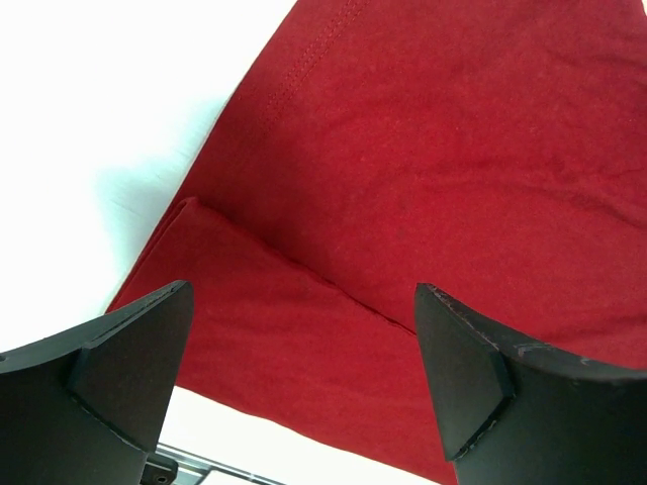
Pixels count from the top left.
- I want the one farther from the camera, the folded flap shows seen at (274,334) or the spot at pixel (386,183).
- the folded flap shows seen at (274,334)
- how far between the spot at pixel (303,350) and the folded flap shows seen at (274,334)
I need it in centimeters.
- about 2.5 centimeters
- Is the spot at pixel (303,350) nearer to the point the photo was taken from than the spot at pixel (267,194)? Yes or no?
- no
